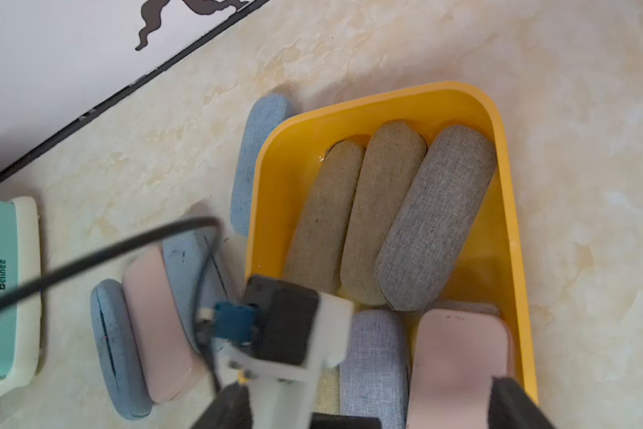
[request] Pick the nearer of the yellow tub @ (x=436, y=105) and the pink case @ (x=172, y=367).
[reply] The yellow tub.
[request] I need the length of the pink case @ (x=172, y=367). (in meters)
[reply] Approx. 0.171 m.
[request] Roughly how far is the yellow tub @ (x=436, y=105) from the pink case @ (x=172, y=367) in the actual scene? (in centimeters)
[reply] Approx. 38.8 cm.
